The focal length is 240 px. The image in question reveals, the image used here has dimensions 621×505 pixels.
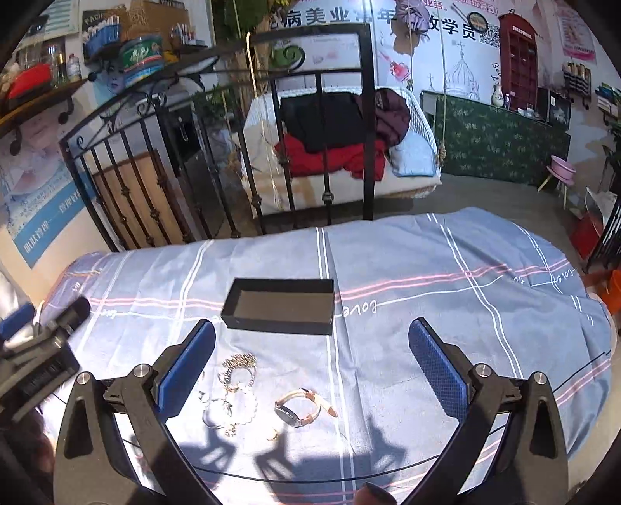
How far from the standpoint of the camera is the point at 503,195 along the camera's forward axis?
1.567 metres

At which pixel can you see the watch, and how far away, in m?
[303, 405], 0.294 m

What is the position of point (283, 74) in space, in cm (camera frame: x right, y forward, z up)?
(-6.5, 46.4, 43.3)

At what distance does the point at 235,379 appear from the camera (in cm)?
33.6

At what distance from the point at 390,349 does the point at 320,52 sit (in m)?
2.350

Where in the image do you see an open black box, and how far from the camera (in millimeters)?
(281, 306), 445 millimeters

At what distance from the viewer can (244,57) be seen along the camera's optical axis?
135.3cm

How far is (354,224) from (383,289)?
0.212 meters

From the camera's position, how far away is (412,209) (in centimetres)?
149.7

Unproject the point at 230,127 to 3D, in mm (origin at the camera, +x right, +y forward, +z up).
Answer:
(-719, 1873, 1126)

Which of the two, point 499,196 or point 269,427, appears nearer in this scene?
point 269,427

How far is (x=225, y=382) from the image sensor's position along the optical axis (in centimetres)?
33.2

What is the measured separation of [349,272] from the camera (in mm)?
478

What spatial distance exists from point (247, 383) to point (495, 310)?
1.515 feet

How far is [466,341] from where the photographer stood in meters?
0.321

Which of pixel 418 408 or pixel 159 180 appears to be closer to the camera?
pixel 418 408

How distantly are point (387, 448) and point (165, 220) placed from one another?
98.5cm

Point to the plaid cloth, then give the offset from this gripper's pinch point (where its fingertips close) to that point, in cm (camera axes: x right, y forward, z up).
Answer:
[446,279], offset (27.6, 29.8, -2.1)

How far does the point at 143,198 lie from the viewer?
2.482ft

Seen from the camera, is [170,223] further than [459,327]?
Yes
